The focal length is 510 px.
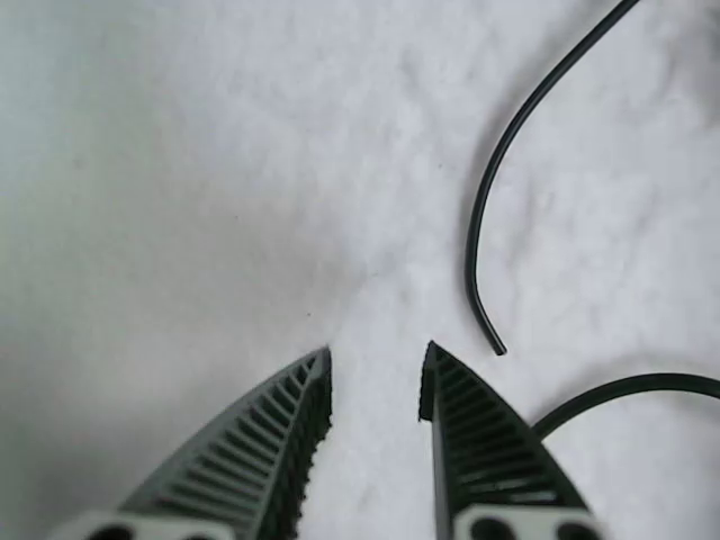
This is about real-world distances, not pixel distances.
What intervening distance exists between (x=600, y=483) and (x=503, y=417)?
8.1 centimetres

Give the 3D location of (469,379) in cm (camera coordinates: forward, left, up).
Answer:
(11.2, -2.4, -2.4)

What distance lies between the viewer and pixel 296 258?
0.161 metres

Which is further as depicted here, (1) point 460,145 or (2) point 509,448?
(1) point 460,145

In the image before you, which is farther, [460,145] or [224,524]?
[460,145]

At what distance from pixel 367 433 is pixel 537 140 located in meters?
0.104

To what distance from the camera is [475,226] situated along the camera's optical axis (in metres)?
0.151

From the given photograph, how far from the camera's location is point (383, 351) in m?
0.160

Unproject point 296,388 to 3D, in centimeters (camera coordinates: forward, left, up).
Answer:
(11.0, 1.4, -2.5)

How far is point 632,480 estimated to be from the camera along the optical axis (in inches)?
6.07

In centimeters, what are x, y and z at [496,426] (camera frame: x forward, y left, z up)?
(9.7, -2.6, -2.9)

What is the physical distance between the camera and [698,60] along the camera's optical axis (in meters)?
0.146

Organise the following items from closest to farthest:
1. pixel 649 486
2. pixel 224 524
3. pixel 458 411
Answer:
1. pixel 224 524
2. pixel 458 411
3. pixel 649 486

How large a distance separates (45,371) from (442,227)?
140 mm

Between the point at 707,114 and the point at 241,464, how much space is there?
0.155 m

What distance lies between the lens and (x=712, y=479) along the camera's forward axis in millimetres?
152

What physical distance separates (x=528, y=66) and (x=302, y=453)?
4.93 inches

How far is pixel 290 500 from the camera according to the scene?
8.7cm

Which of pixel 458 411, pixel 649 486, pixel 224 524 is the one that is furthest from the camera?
pixel 649 486

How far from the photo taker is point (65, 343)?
17.0cm

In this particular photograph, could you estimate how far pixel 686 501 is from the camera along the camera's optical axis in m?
0.153

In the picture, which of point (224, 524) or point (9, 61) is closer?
point (224, 524)

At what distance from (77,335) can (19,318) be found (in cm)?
2.1
